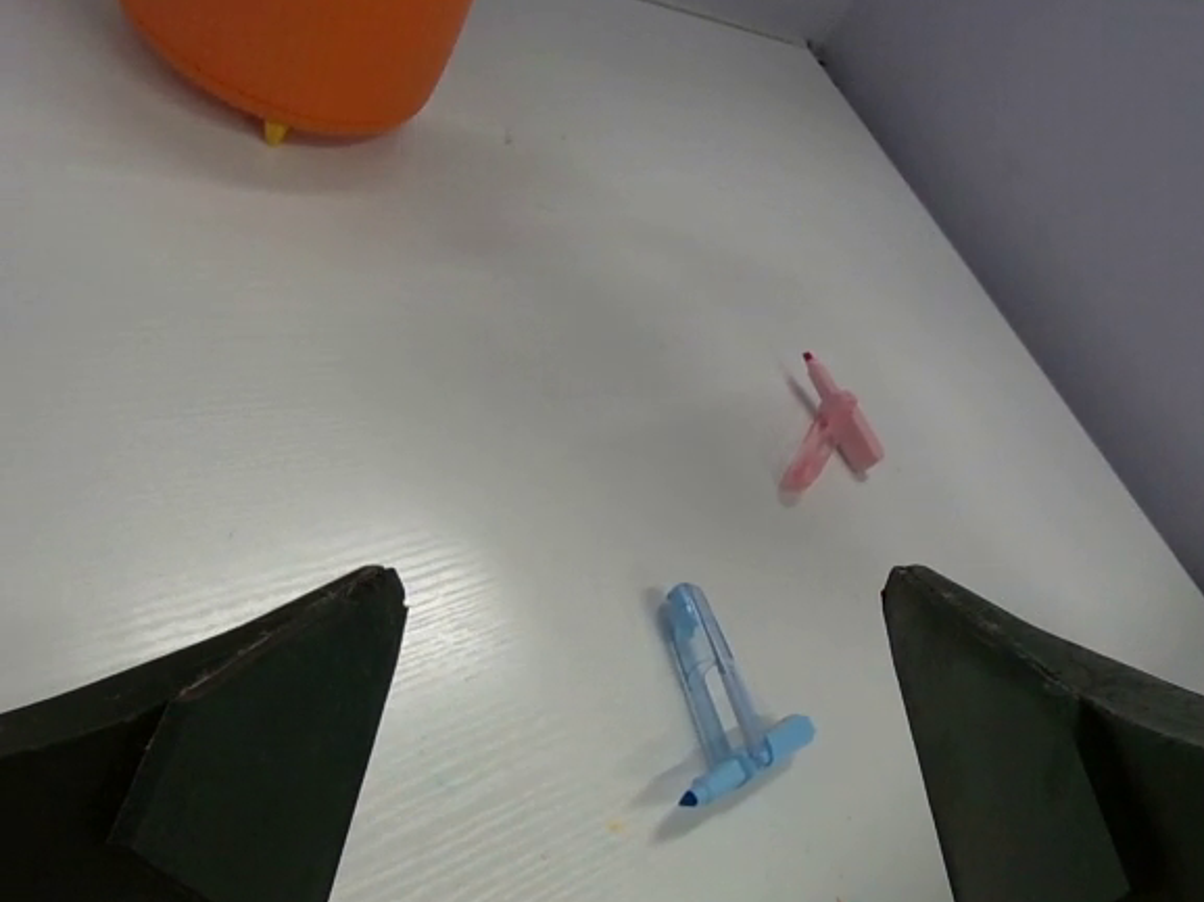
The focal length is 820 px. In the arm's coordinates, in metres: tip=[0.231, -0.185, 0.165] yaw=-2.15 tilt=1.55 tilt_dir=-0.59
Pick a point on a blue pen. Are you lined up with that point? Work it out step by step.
Blue pen: at (697, 639)
Spot straight below the gripper: (399, 815)
Offset right in the image ≈ 0.109 m
Offset up in the image ≈ 0.087 m
Image right, in the arm's axes = (cos(yaw), sin(yaw)) = (cos(-2.15), sin(-2.15)) = (-0.547, -0.837)
Image up, in the arm's axes = (-sin(yaw), cos(yaw)) = (0.837, -0.547)
Move = offset right × image right + offset up × image up = 0.109 × (-0.547, -0.837) + 0.087 × (0.837, -0.547) = (0.013, -0.139) m
New position = tip + move = (0.231, -0.185) + (0.013, -0.139) = (0.244, -0.324) m
Distance to move = √(0.013² + (-0.139)²) = 0.140 m
Lined up (within 0.02 m)? 0.140 ≥ 0.02, so no
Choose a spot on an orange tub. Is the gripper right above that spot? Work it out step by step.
Orange tub: at (307, 55)
Spot straight below the gripper: (399, 815)
Offset right in the image ≈ -0.114 m
Offset up in the image ≈ 0.276 m
Image right, in the arm's axes = (cos(yaw), sin(yaw)) = (cos(-2.15), sin(-2.15)) = (-0.547, -0.837)
Image up, in the arm's axes = (-sin(yaw), cos(yaw)) = (0.837, -0.547)
Move = offset right × image right + offset up × image up = -0.114 × (-0.547, -0.837) + 0.276 × (0.837, -0.547) = (0.293, -0.056) m
New position = tip + move = (0.231, -0.185) + (0.293, -0.056) = (0.524, -0.241) m
Distance to move = √(0.293² + (-0.056)²) = 0.298 m
Lined up (within 0.02 m)? 0.298 ≥ 0.02, so no
